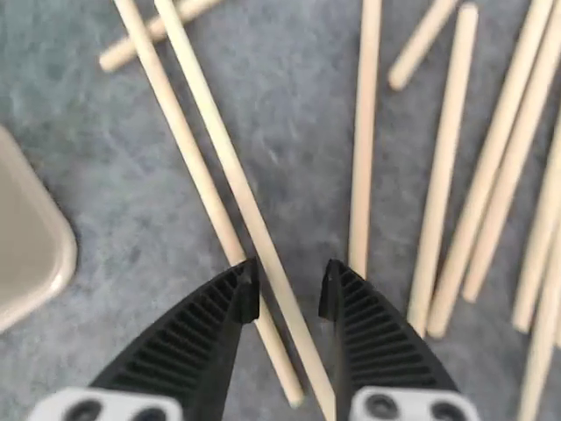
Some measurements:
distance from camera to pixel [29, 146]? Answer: 14.4 centimetres
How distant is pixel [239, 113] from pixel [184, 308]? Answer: 6.7 centimetres
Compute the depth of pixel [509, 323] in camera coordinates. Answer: 12.6 centimetres
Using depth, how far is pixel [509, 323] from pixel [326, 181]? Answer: 7.3 centimetres
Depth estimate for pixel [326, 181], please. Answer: 13.1 centimetres
